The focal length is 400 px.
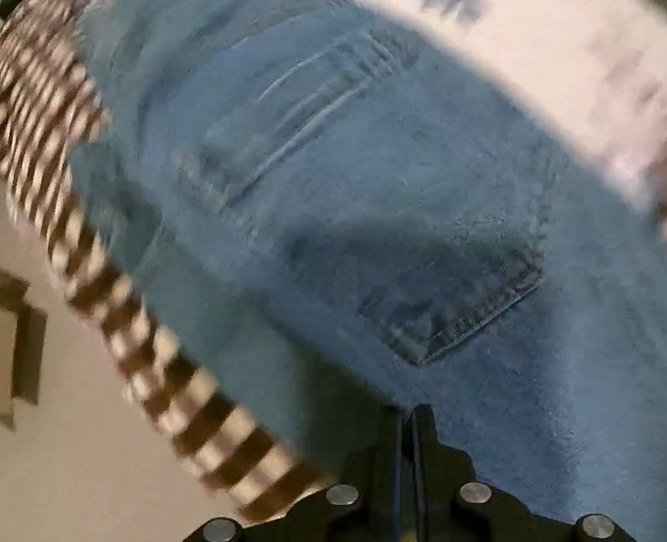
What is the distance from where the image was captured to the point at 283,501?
18.9 cm

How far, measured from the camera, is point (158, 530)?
21.29 inches

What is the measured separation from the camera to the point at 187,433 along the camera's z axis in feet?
0.676

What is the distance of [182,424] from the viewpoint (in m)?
0.206
